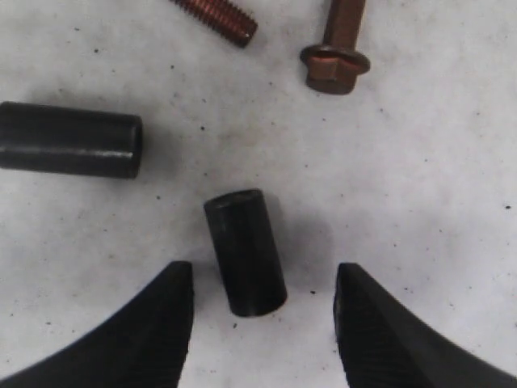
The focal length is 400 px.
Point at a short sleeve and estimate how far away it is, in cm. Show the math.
Pixel: (245, 252)
Edge pixels: (231, 192), (262, 314)
Apparent span = √((262 - 231)² + (314 - 192)²) = 126 px
Real span ≈ 3.6 cm
Distance from the camera = focal length · real span / apparent span = 400 · 3.6 / 126 = 11.4 cm
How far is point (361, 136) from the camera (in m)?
0.13
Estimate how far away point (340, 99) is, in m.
0.13
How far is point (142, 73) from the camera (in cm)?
11.5
